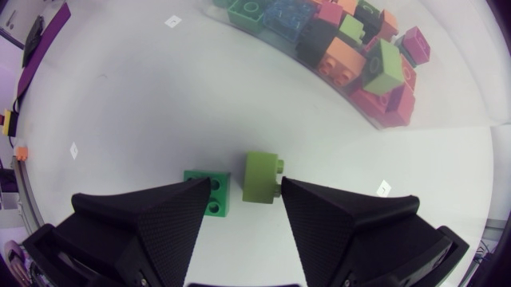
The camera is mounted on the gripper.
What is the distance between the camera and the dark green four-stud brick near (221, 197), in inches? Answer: It's 4.6 inches away.
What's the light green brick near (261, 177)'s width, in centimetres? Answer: 2.1 centimetres, roughly.
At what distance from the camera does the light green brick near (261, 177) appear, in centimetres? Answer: Maybe 11.2 centimetres.
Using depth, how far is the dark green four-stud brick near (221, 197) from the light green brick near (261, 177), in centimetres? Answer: That's roughly 3.1 centimetres.
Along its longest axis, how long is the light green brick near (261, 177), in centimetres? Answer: It's about 3.3 centimetres long.
